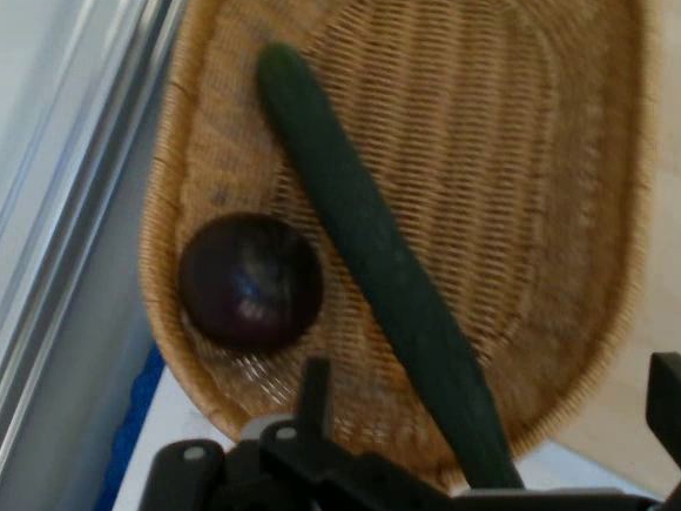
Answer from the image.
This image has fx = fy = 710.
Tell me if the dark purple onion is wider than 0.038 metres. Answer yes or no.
Yes.

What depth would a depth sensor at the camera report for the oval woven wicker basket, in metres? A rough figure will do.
0.44 metres.

